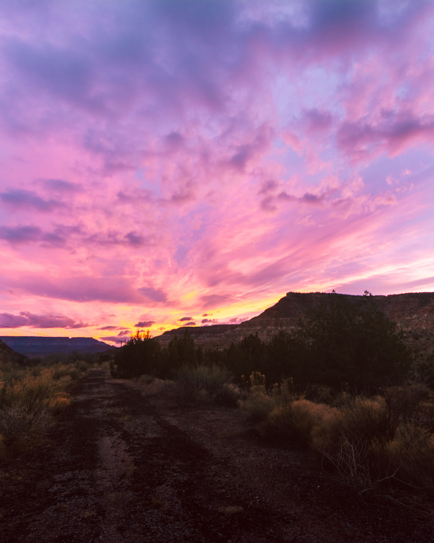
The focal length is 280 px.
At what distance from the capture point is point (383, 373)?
15.2 m

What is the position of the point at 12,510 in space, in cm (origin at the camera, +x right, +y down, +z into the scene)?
(-311, 362, 422)

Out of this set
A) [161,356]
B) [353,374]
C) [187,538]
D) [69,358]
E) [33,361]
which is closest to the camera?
[187,538]

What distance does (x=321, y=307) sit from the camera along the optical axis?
724 inches

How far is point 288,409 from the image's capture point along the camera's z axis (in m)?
7.81

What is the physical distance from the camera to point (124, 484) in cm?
510

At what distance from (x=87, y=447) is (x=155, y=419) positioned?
3.73 metres

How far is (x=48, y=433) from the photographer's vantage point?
8.84m

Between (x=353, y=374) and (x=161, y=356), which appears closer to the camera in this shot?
(x=353, y=374)

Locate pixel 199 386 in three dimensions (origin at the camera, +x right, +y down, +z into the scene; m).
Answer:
(-0.89, 5.71, 13.83)

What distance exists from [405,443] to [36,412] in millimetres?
10799

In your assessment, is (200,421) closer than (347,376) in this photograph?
Yes

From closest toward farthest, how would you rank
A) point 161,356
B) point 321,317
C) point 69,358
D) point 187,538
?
point 187,538
point 321,317
point 161,356
point 69,358

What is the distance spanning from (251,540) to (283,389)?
605cm

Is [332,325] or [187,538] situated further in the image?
[332,325]

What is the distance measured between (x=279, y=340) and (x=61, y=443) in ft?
50.7

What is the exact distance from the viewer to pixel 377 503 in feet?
13.3

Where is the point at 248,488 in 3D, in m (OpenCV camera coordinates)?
(0.54, 3.78, 4.85)

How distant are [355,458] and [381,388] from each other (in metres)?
2.36

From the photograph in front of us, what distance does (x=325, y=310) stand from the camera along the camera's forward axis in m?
18.4

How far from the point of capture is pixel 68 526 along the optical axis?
374cm

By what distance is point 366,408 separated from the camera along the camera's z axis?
5.65m

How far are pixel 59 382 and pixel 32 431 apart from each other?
34.2ft
